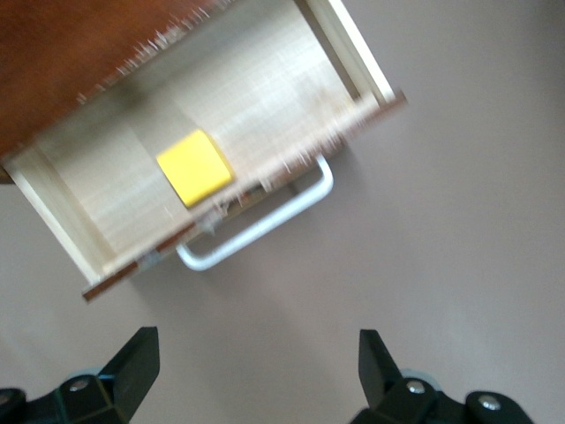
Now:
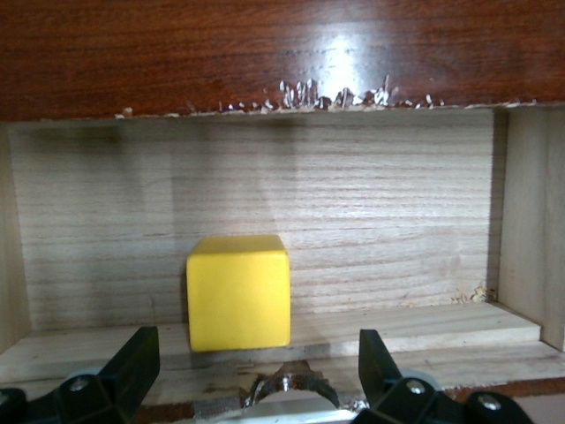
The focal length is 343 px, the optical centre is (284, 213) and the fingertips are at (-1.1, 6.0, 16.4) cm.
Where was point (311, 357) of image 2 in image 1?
[251, 180]
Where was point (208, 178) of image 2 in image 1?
[155, 125]
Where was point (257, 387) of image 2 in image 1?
[223, 201]
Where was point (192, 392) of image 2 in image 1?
[193, 221]
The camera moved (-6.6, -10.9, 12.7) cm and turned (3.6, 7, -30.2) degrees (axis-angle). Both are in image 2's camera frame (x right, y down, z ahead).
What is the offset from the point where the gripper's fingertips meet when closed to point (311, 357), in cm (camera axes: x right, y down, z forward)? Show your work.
Same point in image 1: (251, 180)
Lens distortion: small
Without the rotation = (251, 180) rotated by (-3.6, -7, 30.2) degrees = (226, 177)
Disparity in y = 177 - 357 = -180 px
Pixels from centre = 177 - 213 = -36 px
Depth = (focal length * move down - pixels from centre * move ahead) / disparity = (343 * (-10.9) - (-36) * 12.7) / (-180) = (-3738.7 - (-457.2)) / (-180) = -3281.5 / (-180) = 18.2 cm
Right of the camera = (x - centre x) * depth / focal length = (311 - 284) * 18.2 / 343 = 1.4 cm
Down from the camera = (y - centre y) * depth / focal length = (357 - 213) * 18.2 / 343 = 7.6 cm
Offset = (right, down, depth) - fingertips = (1.4, 7.6, 18.2) - (-1.1, 6.0, 16.4) = (2.5, 1.6, 1.8) cm
Is that point where the fingertips would close? no
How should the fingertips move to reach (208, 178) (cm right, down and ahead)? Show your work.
Same point in image 1: (155, 125)
Lens distortion: small
Without the rotation = (155, 125) rotated by (-3.6, -7, 30.2) degrees = (169, 79)
Disparity in y = 79 - 178 = -99 px
Pixels from centre = 79 - 213 = -134 px
Depth = (focal length * move down - pixels from centre * move ahead) / disparity = (343 * (-10.9) - (-134) * 12.7) / (-99) = (-3738.7 - (-1701.8)) / (-99) = -2036.9 / (-99) = 20.6 cm
Right of the camera = (x - centre x) * depth / focal length = (208 - 284) * 20.6 / 343 = -4.6 cm
Down from the camera = (y - centre y) * depth / focal length = (178 - 213) * 20.6 / 343 = -2.1 cm
Offset = (right, down, depth) - fingertips = (-4.6, -2.1, 20.6) - (-1.1, 6.0, 16.4) = (-3.5, -8.1, 4.2) cm
Is that point where the fingertips would close? no
